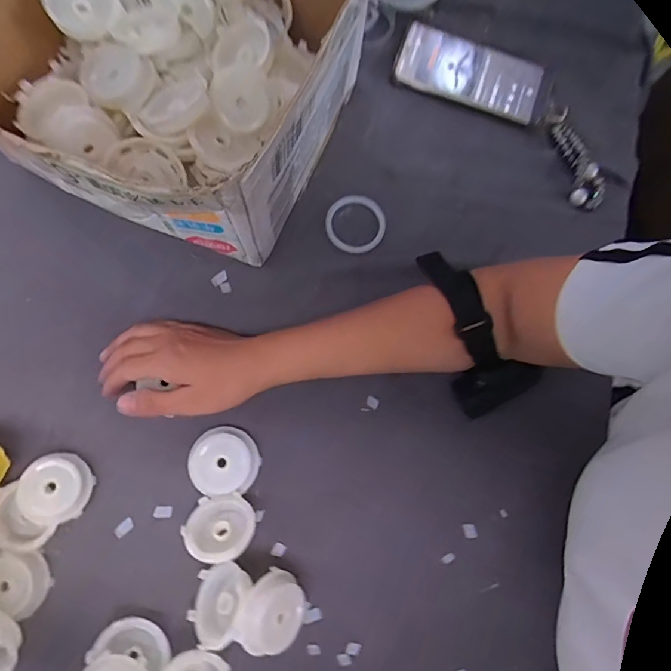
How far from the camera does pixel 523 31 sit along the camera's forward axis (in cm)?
48.0

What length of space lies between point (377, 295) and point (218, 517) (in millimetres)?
234

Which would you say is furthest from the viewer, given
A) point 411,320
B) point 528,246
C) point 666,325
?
point 528,246

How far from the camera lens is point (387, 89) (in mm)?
485

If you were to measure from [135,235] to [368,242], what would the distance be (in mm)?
220

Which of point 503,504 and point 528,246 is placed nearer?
point 503,504

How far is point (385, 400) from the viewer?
1.363ft

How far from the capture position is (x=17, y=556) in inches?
14.25

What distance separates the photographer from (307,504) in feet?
1.319

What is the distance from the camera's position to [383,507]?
0.406 metres

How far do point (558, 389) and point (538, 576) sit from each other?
0.516 feet

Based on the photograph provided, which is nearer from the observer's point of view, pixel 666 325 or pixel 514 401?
pixel 666 325

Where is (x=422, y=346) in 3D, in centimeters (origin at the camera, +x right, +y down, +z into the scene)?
(7.0, 0.9, 36.9)

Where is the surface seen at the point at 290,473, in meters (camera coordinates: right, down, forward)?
(-0.040, 0.121, 0.408)

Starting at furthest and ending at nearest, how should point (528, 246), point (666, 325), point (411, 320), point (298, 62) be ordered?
point (528, 246), point (298, 62), point (411, 320), point (666, 325)

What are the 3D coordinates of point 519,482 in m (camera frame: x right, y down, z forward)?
(0.158, 0.126, 0.398)

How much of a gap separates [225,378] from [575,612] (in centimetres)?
29.7

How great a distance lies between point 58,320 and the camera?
1.394 feet

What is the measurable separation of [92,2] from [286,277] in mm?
274

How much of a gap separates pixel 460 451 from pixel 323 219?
25.4 centimetres

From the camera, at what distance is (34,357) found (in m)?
0.415

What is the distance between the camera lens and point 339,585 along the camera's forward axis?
386 millimetres
